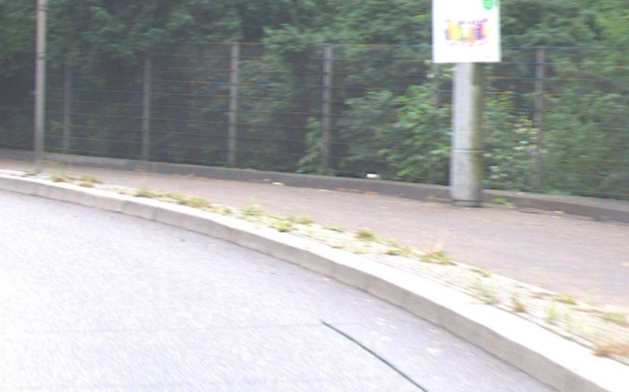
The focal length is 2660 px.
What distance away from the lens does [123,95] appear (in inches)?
1777

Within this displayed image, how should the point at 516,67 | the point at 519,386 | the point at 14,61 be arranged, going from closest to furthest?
the point at 519,386, the point at 516,67, the point at 14,61

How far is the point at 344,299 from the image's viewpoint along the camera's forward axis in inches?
661

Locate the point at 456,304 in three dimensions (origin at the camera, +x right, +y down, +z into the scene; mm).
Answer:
(805, 616, 15202)

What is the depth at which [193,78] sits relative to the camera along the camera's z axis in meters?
43.6

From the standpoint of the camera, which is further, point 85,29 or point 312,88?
point 85,29

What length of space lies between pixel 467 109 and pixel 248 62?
6781 mm

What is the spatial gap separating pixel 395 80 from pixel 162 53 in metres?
5.31

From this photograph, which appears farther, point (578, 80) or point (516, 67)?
point (516, 67)

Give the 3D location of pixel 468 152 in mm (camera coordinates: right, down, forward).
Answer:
(2082, -587, 36091)

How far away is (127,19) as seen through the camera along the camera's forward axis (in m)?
41.9

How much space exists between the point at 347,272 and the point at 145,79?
2687cm

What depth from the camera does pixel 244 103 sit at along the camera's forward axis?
42.2m

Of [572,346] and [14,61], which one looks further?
[14,61]

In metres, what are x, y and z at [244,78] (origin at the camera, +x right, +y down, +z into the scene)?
(-1.11, -1.86, 42.20)

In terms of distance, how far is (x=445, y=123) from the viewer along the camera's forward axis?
3652 cm

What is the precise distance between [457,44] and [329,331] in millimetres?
17940

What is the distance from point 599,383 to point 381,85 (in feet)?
93.6

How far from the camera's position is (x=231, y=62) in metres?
42.1

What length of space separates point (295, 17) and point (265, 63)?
34.0 inches

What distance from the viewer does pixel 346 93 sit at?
130 feet

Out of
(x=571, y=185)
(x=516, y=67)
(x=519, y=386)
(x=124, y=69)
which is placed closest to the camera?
(x=519, y=386)

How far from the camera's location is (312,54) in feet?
128
